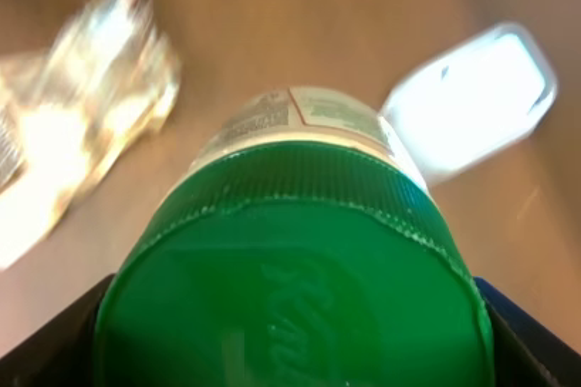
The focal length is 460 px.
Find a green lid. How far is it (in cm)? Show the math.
Pixel: (291, 285)
Edges: (123, 266), (463, 264)
Apparent span = sqrt((463 - 123)^2 + (266 - 264)^2) = 340 px
Physical span ≈ 5.3 cm
Depth = focal length * physical span / apparent span = 460 * 5.3 / 340 = 7.2 cm
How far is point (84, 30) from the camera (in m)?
0.440
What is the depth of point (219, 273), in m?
0.072
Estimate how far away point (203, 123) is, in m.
0.445
